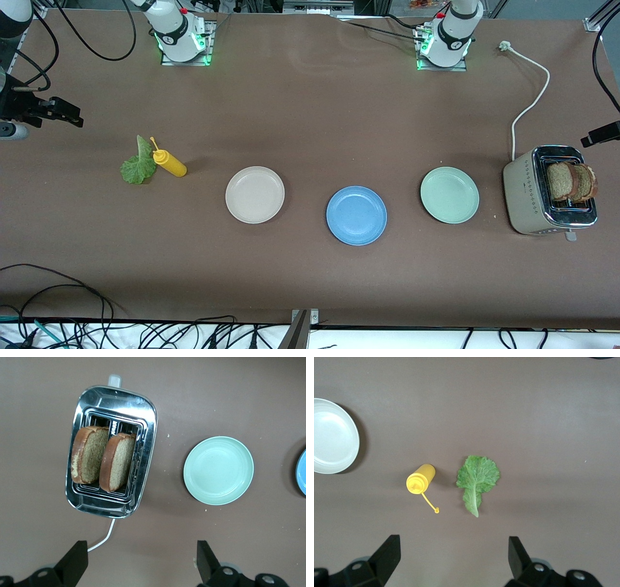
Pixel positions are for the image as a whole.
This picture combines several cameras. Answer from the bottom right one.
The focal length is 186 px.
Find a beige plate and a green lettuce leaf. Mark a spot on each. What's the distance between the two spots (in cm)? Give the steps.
Beige plate: at (333, 436), depth ≈ 50.8 cm
Green lettuce leaf: at (477, 477), depth ≈ 52.3 cm
Gap across the image ≈ 41.7 cm
Depth gap = 52.3 - 50.8 = 1.5 cm
Distance = √(gap across the image² + depth gap²) = √(41.7² + 1.5²) = 41.7 cm
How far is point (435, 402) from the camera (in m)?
0.498
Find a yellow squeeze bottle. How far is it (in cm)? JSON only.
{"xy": [421, 479], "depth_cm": 39.7}
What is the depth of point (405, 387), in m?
0.490
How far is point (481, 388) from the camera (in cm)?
49.2
